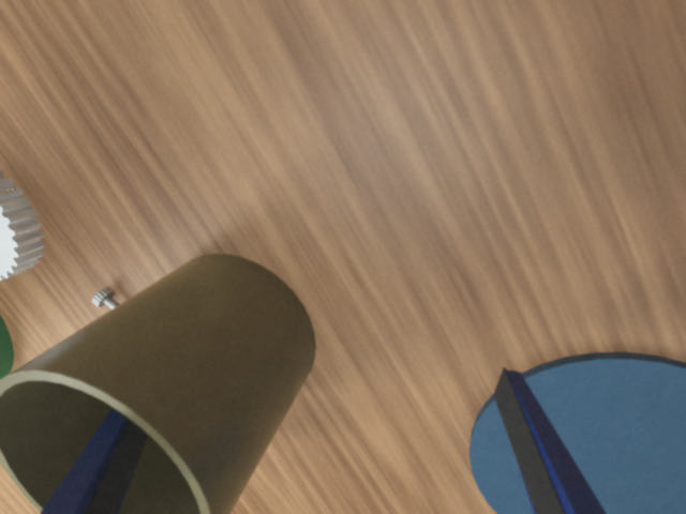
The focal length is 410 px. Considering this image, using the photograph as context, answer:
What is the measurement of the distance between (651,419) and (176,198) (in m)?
0.189

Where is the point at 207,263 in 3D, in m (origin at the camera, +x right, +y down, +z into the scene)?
(-0.052, 0.003, 0.159)

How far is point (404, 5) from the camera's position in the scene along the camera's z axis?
11.6cm

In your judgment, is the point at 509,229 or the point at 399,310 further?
the point at 399,310

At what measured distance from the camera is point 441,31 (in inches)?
4.58

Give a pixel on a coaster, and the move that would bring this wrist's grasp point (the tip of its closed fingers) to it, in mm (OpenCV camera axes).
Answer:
(601, 432), offset (95, 26, 23)

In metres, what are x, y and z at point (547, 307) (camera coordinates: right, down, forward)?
(0.069, 0.017, 0.138)

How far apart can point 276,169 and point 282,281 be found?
44mm

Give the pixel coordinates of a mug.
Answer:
(174, 379)

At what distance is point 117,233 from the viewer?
18.0 centimetres

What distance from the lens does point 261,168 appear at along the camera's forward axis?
5.84 inches

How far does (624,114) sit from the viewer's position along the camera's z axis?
0.111m

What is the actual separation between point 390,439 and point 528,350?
0.074m

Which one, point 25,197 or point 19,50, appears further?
point 25,197

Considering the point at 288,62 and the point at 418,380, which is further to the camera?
the point at 418,380

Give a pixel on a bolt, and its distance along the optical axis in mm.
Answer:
(105,298), 189 mm

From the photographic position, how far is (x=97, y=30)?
0.479 ft

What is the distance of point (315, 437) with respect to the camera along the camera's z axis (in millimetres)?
193

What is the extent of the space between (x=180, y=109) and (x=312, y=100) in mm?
51

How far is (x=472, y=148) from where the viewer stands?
4.95 inches
